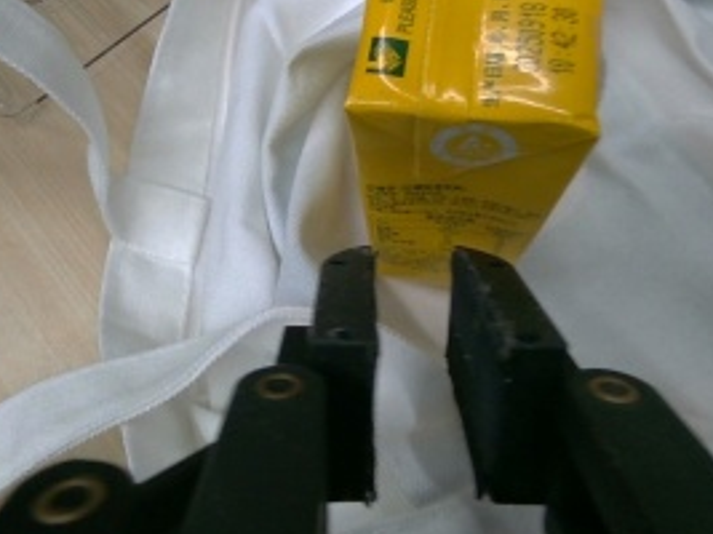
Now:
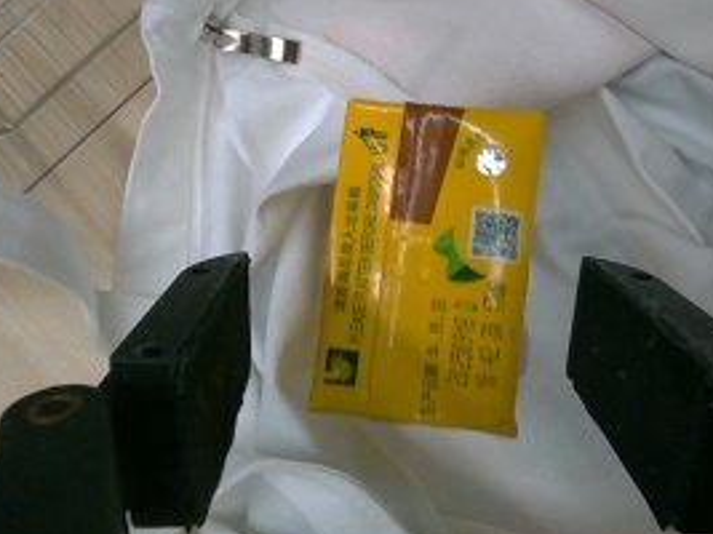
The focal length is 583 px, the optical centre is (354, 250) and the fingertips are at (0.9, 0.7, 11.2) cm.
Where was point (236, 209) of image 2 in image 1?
[265, 79]
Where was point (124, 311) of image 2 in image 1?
[137, 198]
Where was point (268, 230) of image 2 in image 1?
[299, 91]
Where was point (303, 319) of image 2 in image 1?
[332, 183]
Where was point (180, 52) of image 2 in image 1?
out of view
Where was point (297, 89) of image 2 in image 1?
out of view
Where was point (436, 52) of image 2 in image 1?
out of view
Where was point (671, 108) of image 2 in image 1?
out of view
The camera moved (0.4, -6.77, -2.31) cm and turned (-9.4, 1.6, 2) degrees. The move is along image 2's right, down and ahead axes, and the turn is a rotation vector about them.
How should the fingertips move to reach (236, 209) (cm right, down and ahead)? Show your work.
In image 1: (265, 79)
Lens distortion: small
Without the rotation = (265, 79) rotated by (9.4, -1.6, -2) degrees = (234, -28)
Disparity in y = -28 - 209 = -237 px
Pixels from centre = -28 - 250 = -278 px
Depth = (focal length * move down - pixels from centre * move ahead) / disparity = (583 * (-6.77) - (-278) * (-2.31)) / (-237) = (-3946.91 - 642.18) / (-237) = -4589.09 / (-237) = 19.4 cm
Right of the camera = (x - centre x) * depth / focal length = (236 - 354) * 19.4 / 583 = -3.9 cm
Down from the camera = (y - centre y) * depth / focal length = (209 - 250) * 19.4 / 583 = -1.4 cm
From the fingertips = (right, down, depth) - fingertips = (-3.9, -1.4, 19.4) - (0.9, 0.7, 11.2) = (-4.8, -2.1, 8.2) cm
Between the fingers? no
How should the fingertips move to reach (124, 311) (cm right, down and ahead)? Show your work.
In image 1: (137, 198)
Lens distortion: small
Without the rotation = (137, 198) rotated by (9.4, -1.6, -2) degrees = (108, 106)
Disparity in y = 106 - 311 = -205 px
Pixels from centre = 106 - 250 = -144 px
Depth = (focal length * move down - pixels from centre * move ahead) / disparity = (583 * (-6.77) - (-144) * (-2.31)) / (-205) = (-3946.91 - 332.64) / (-205) = -4279.55 / (-205) = 20.9 cm
Right of the camera = (x - centre x) * depth / focal length = (124 - 354) * 20.9 / 583 = -8.2 cm
Down from the camera = (y - centre y) * depth / focal length = (311 - 250) * 20.9 / 583 = 2.2 cm
From the fingertips = (right, down, depth) - fingertips = (-8.2, 2.2, 20.9) - (0.9, 0.7, 11.2) = (-9.1, 1.5, 9.7) cm
Between the fingers? no
